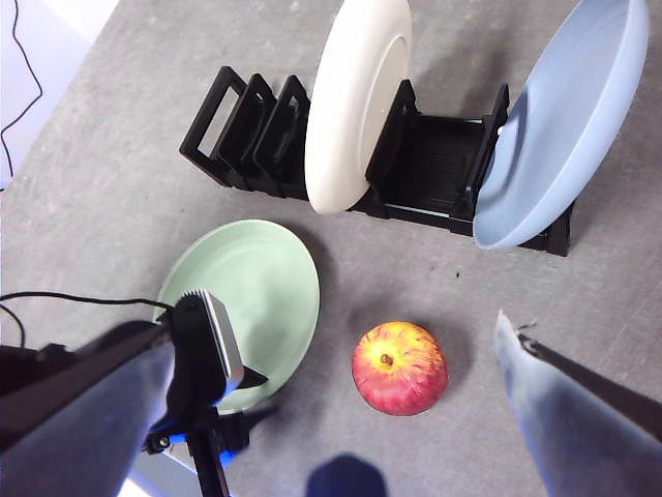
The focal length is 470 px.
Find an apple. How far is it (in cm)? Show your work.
Pixel: (400, 368)
Edges: (351, 368), (446, 368)
Apparent size = 446 - 351 = 95 px
Actual size ≈ 7.3 cm
Depth = focal length · actual size / apparent size = 470 · 7.3 / 95 = 36.1 cm
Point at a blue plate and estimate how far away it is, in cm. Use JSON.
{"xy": [563, 114], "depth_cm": 36.5}
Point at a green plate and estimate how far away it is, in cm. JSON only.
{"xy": [248, 285], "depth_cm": 51.1}
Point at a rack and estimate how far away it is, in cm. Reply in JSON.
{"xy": [434, 166], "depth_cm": 46.7}
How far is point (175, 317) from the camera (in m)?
0.32
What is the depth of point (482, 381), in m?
0.38
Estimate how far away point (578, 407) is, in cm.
9.3
